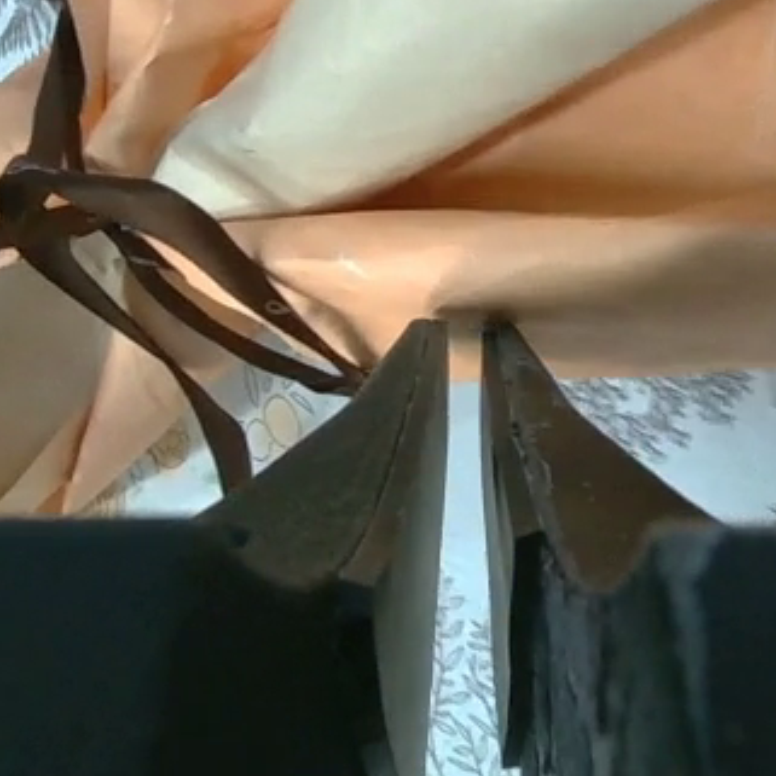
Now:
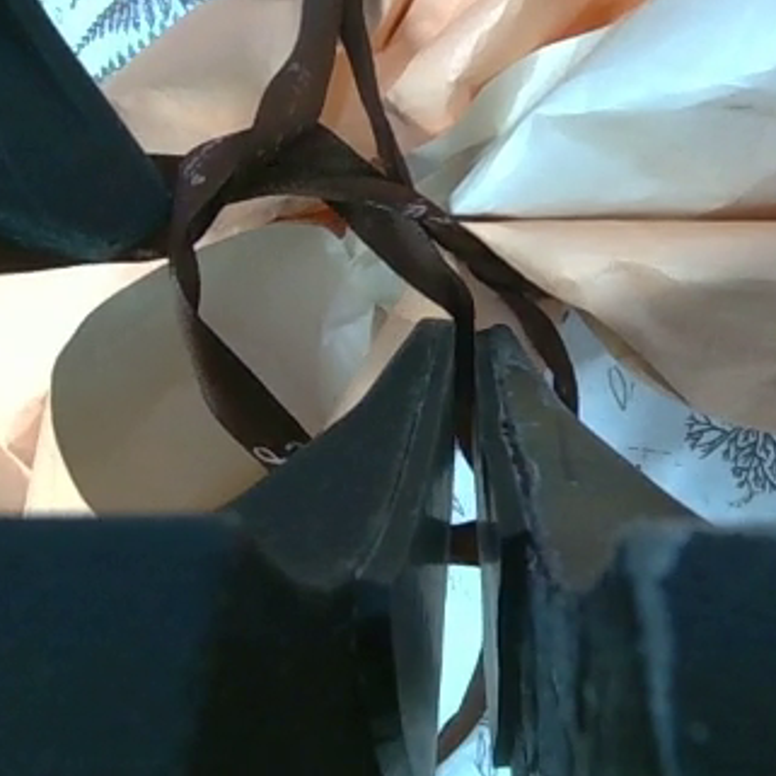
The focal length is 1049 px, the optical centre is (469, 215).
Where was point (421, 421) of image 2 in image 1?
on the gripper
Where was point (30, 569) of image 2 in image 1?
on the gripper
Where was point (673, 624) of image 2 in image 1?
on the gripper
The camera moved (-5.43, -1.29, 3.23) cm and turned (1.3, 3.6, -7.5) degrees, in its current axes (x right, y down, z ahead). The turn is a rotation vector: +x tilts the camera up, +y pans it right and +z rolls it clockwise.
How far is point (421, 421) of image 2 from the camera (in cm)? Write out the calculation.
Same point in image 1: it moves with the camera, so can't triangulate
Depth by eye ≈ 10.3 cm
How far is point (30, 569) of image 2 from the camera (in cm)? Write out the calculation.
Same point in image 1: it moves with the camera, so can't triangulate
Depth by eye ≈ 3.2 cm
